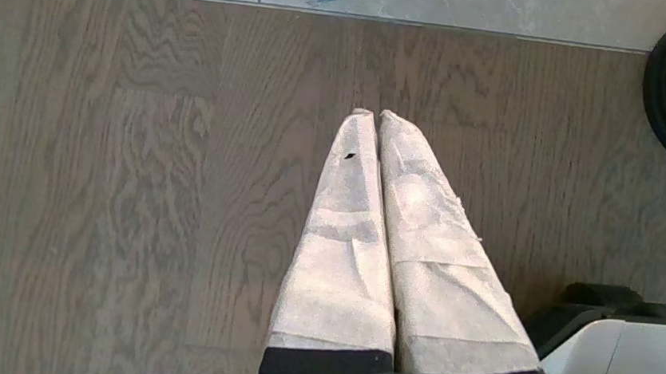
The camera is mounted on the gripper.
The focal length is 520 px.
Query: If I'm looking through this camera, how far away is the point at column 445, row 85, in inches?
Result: 27.0 in
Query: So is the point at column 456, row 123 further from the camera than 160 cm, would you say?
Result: no
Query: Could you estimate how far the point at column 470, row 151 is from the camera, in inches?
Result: 27.0 in
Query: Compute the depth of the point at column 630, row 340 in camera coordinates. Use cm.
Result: 42.5 cm
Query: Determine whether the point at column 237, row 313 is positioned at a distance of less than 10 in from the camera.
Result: no
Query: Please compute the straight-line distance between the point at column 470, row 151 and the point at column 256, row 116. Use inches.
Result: 11.2 in
